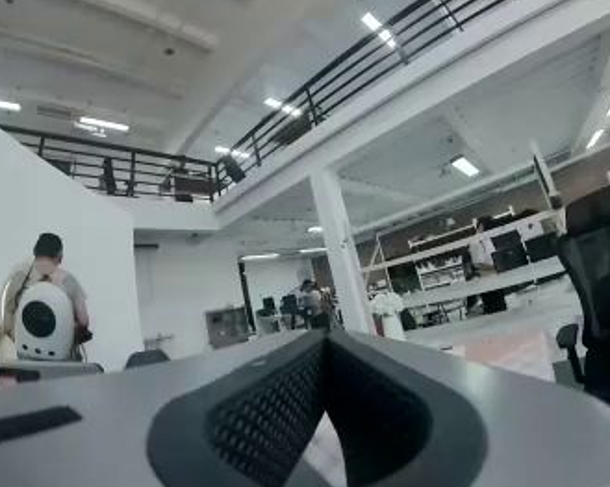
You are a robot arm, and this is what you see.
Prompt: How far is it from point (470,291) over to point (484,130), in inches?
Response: 94.2

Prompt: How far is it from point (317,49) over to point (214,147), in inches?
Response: 179.1

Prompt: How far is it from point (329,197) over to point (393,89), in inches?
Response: 52.7

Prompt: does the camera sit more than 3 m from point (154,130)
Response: yes

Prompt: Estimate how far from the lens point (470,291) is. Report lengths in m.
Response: 2.170

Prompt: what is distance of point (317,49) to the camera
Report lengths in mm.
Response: 5195

